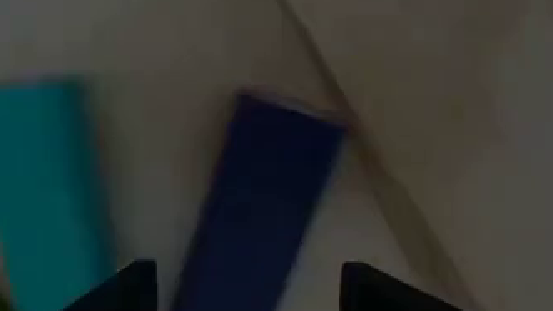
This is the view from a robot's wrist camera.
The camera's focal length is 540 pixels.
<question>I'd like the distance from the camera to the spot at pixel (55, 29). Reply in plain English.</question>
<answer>The estimated depth of the spot at pixel (55, 29) from the camera is 12 cm.</answer>
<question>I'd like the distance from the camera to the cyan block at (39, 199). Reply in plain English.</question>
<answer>The estimated depth of the cyan block at (39, 199) from the camera is 12 cm.</answer>
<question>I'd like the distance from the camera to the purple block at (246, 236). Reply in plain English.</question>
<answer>The estimated depth of the purple block at (246, 236) from the camera is 12 cm.</answer>
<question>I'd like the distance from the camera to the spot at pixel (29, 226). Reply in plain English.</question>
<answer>The estimated depth of the spot at pixel (29, 226) from the camera is 12 cm.</answer>
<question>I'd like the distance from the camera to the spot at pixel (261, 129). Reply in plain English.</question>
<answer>The estimated depth of the spot at pixel (261, 129) from the camera is 12 cm.</answer>
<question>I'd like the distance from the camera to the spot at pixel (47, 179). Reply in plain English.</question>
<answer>The estimated depth of the spot at pixel (47, 179) from the camera is 12 cm.</answer>
